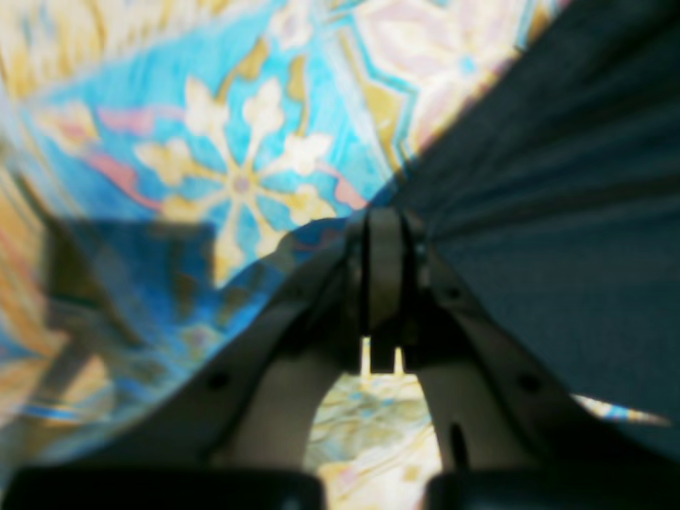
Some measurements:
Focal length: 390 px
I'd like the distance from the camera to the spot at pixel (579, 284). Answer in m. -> Approximately 0.149 meters
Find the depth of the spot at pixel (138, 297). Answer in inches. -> Approximately 5.1 inches
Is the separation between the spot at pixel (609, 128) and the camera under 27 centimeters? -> Yes
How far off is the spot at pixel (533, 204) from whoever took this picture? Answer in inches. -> Approximately 5.6 inches
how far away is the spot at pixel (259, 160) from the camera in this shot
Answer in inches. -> Approximately 5.2 inches
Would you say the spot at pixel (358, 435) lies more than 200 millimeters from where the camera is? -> No
